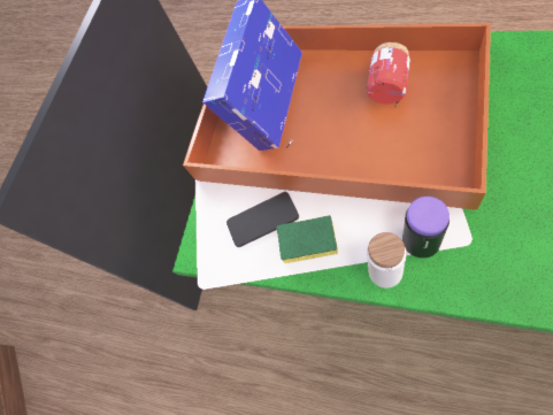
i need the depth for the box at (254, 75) 87.2cm.
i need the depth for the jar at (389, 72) 87.0cm.
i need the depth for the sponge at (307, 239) 82.1cm.
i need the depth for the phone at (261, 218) 88.8cm.
